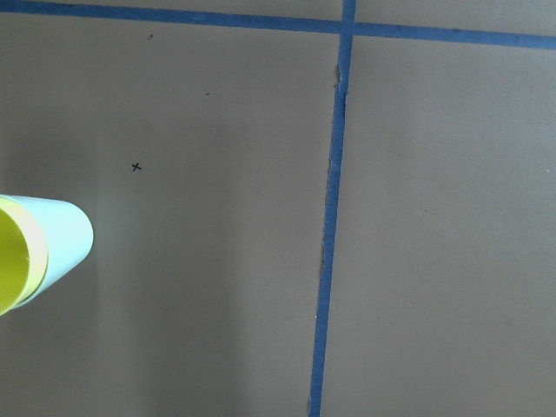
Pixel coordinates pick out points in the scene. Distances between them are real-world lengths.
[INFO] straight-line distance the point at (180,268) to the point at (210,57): 177 millimeters
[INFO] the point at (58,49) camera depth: 327 millimeters
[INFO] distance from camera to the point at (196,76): 329 millimeters
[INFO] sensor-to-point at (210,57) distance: 328 millimeters
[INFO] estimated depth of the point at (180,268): 342 millimeters
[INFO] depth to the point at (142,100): 330 millimeters
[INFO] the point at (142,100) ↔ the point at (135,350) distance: 213 millimeters
